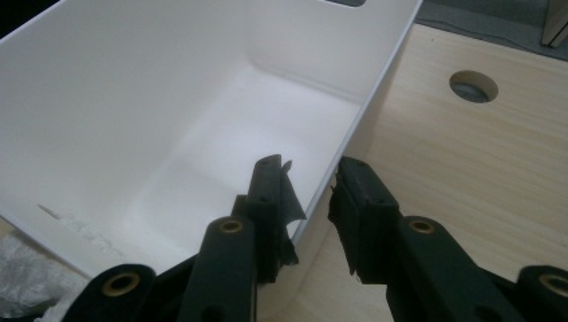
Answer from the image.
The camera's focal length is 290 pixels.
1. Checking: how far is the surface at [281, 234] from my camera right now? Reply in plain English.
Roughly 7.9 cm.
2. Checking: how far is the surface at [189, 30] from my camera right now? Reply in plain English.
Roughly 26.4 cm.
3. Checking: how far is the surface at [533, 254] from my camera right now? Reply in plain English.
Roughly 22.0 cm.
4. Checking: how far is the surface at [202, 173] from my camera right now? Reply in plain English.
Roughly 26.7 cm.
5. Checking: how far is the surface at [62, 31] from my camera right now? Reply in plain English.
Roughly 17.7 cm.
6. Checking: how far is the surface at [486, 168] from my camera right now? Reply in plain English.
Roughly 26.0 cm.
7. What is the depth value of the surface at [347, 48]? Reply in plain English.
Roughly 27.7 cm.
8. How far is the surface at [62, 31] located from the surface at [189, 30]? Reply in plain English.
Somewhere around 10.8 cm.
